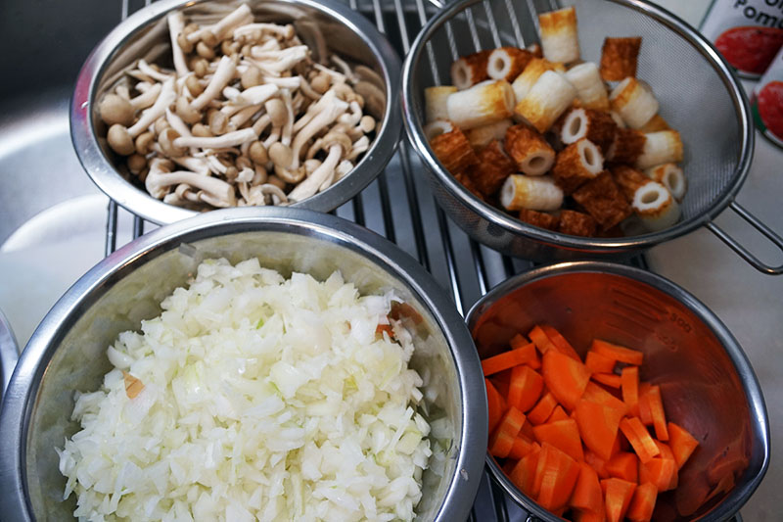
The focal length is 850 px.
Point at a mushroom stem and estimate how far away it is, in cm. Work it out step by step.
Location: (187, 178)
Opposite edges: (147, 175), (233, 191)
Span in pixels = √((233 − 147)² + (191 − 175)²) = 87 px
Real span ≈ 4.6 cm
Distance = focal length × real span ÷ span in pixels = 850 × 4.6 ÷ 87 = 44.9 cm
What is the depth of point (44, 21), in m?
0.56
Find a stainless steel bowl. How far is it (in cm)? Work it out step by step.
Location: (669, 364)
Opposite edges: (523, 273), (766, 455)
Span in pixels = √((766 − 523)² + (455 − 273)²) = 304 px
Real span ≈ 14.6 cm
Distance = focal length × real span ÷ span in pixels = 850 × 14.6 ÷ 304 = 40.8 cm
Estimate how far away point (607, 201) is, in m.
0.44
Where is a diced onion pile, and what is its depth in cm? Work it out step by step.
Location: (253, 408)
Opposite edges: (57, 450), (421, 385)
Span in pixels = √((421 − 57)² + (450 − 385)²) = 370 px
Real span ≈ 15.6 cm
Distance = focal length × real span ÷ span in pixels = 850 × 15.6 ÷ 370 = 35.8 cm
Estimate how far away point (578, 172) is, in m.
0.44
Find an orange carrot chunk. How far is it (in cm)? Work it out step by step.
Location: (556, 478)
Opposite edges: (554, 511), (559, 450)
Span in pixels = √((559 − 554)² + (511 − 450)²) = 61 px
Real span ≈ 2.7 cm
Distance = focal length × real span ÷ span in pixels = 850 × 2.7 ÷ 61 = 37.6 cm
